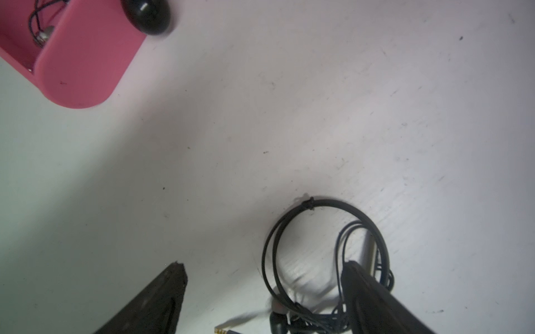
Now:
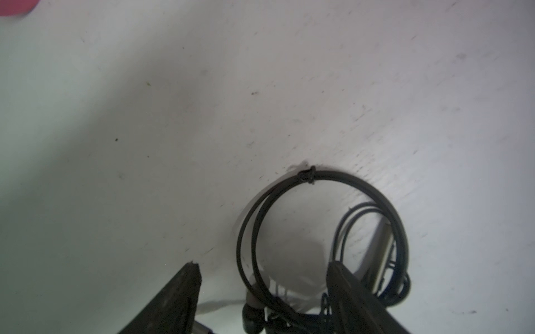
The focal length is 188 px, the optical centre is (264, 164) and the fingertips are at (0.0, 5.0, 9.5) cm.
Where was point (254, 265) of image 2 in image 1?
[276, 279]
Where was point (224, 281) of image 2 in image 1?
[249, 296]
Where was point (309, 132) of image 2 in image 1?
[306, 178]
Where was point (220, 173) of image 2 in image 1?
[243, 209]
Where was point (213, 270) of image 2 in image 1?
[238, 288]
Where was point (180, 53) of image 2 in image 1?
[212, 126]
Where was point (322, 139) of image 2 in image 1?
[316, 182]
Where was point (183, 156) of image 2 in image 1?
[215, 199]
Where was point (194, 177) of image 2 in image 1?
[223, 214]
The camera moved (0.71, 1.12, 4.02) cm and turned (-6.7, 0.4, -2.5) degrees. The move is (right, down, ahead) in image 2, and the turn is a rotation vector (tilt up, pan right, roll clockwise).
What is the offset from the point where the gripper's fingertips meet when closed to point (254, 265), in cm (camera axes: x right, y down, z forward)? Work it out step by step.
Match in image 1: (276, 279)
Lens distortion: small, but non-square pixels can throw off triangulation
Depth ≈ 10.8 cm
Right of the camera ≈ -0.6 cm
Down from the camera ≈ 5.4 cm
From the fingertips = (right, down, depth) - fingertips = (-0.6, 5.4, 10.8) - (0.0, 5.0, 9.5) = (-0.6, 0.4, 1.3) cm
Would closing now pinch that exact spot? maybe
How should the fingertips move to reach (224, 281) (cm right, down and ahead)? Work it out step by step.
Match in image 1: (249, 296)
Lens distortion: small
Corrected for the turn = (249, 296) rotated by (6.7, -0.4, 2.5) degrees = (244, 265)
Parallax in x = 244 - 224 = 20 px
Pixels from centre = 244 - 264 = -20 px
Depth = (focal length × move right - pixels from centre × move ahead) / parallax = (188 × 0.71 - (-20) × 4.02) / 20 = (133.48 - (-80.4)) / 20 = 213.88 / 20 = 10.7 cm
Right of the camera ≈ -2.2 cm
Down from the camera ≈ 6.2 cm
From the fingertips = (right, down, depth) - fingertips = (-2.2, 6.2, 10.7) - (0.0, 5.0, 9.5) = (-2.2, 1.2, 1.2) cm
Would closing now pinch that exact spot? maybe
